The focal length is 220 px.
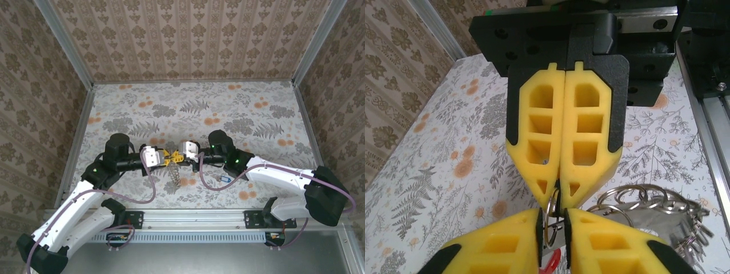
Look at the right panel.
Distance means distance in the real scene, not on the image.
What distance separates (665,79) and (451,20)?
73.9 cm

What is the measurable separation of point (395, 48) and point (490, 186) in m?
0.569

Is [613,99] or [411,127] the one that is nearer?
[613,99]

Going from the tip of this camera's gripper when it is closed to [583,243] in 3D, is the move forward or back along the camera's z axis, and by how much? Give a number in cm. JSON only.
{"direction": "back", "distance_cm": 3.1}

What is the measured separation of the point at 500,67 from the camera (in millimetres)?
132

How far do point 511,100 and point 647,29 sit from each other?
0.075 meters

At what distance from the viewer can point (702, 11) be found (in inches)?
12.95

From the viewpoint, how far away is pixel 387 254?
0.394 meters

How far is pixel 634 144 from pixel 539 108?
0.301 metres

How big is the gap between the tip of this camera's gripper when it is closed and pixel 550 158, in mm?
25

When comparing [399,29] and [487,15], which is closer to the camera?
[487,15]

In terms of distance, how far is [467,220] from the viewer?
15.03 inches

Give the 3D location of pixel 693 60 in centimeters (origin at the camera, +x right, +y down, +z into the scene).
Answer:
(26.7, -14.2, 40.7)

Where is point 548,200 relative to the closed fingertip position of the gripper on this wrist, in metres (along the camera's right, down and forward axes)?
(-0.002, -0.007, 0.001)

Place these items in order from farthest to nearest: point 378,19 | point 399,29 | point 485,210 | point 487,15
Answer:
point 399,29
point 378,19
point 485,210
point 487,15

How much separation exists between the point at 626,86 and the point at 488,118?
485 mm

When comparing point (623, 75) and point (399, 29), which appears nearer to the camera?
point (623, 75)

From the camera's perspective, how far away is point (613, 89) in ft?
0.301

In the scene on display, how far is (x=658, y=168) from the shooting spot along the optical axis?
0.324m

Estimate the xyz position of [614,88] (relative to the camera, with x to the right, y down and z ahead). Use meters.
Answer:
(0.027, -0.020, 0.092)

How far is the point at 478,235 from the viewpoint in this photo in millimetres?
68

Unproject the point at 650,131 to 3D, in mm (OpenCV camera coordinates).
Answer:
(167, -10, 367)

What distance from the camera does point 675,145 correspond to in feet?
1.106

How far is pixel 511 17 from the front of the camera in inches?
4.21

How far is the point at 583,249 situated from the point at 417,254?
1.395ft

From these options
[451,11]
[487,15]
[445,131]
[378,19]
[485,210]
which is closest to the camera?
[487,15]

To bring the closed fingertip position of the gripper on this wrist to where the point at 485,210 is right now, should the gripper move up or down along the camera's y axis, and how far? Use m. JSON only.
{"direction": "down", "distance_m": 0.092}
